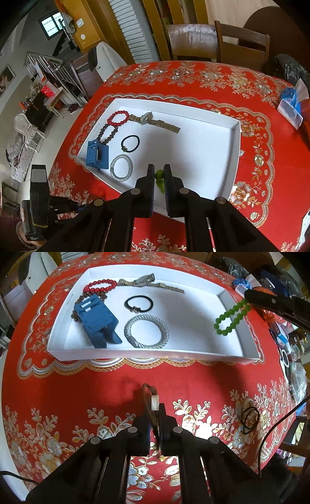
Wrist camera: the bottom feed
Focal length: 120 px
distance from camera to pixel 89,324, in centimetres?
About 9.3 centimetres from the camera.

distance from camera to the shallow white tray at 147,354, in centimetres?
About 13.0 centimetres from the camera.

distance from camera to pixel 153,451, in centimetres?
About 12.3 centimetres from the camera.

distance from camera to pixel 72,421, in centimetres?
About 11.2 centimetres from the camera.

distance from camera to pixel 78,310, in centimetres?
About 9.4 centimetres from the camera.

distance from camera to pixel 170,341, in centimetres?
About 15.8 centimetres from the camera.

